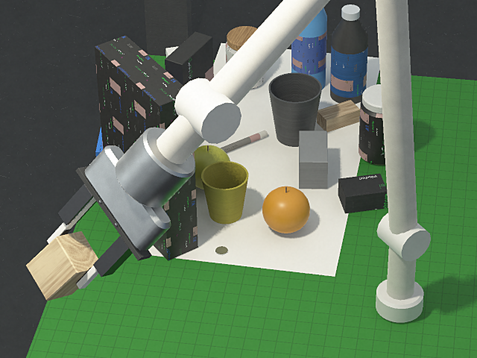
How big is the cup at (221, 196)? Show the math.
Actual size ≈ 9.8 cm
Opposite edges: (217, 222), (227, 161)
Size in pixels = √((227 − 217)² + (222 − 161)²) = 62 px
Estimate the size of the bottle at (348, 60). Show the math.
Actual size ≈ 17.0 cm
Opposite edges: (348, 100), (350, 4)
Size in pixels = √((350 − 348)² + (100 − 4)²) = 96 px
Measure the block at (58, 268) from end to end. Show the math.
Actual size ≈ 7.8 cm
Opposite edges: (36, 282), (92, 248)
Size in pixels = √((92 − 36)² + (282 − 248)²) = 66 px
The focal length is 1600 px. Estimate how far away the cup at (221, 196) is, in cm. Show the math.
Distance from the camera = focal length × actual size / size in pixels = 1600 × 9.8 / 62 = 252.9 cm
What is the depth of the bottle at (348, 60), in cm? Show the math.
Distance from the camera = focal length × actual size / size in pixels = 1600 × 17.0 / 96 = 283.3 cm
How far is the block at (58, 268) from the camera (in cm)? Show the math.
Distance from the camera = focal length × actual size / size in pixels = 1600 × 7.8 / 66 = 189.1 cm
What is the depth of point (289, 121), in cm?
261.5
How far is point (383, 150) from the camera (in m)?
2.59
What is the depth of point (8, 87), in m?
4.18
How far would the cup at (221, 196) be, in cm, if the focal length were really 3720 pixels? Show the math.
Distance from the camera = focal length × actual size / size in pixels = 3720 × 9.8 / 62 = 588.0 cm
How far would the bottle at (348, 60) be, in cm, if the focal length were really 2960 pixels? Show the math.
Distance from the camera = focal length × actual size / size in pixels = 2960 × 17.0 / 96 = 524.2 cm
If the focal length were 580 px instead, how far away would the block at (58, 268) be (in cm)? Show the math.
Distance from the camera = focal length × actual size / size in pixels = 580 × 7.8 / 66 = 68.5 cm
